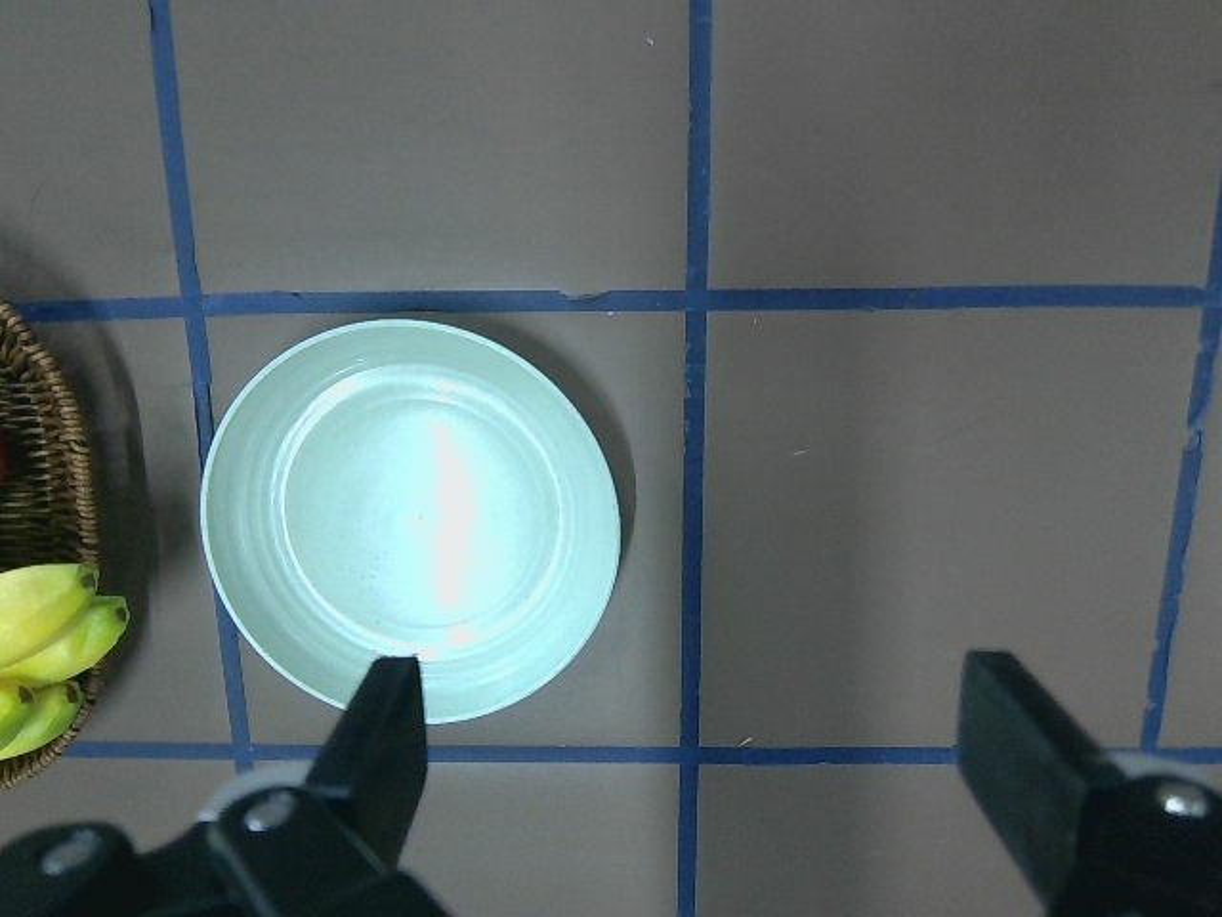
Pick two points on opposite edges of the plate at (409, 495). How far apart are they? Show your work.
Real span ≈ 19.7 cm
Opposite edges: (204, 482), (617, 555)
Span in pixels = √((617 − 204)² + (555 − 482)²) = 419 px
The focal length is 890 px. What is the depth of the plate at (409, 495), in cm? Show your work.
Distance = focal length × real span / span in pixels = 890 × 19.7 / 419 = 41.8 cm
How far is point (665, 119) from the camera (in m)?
0.399
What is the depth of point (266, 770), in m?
0.481
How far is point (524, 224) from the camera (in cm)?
41.0
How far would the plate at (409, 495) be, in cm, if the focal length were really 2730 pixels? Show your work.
Distance = focal length × real span / span in pixels = 2730 × 19.7 / 419 = 128.4 cm
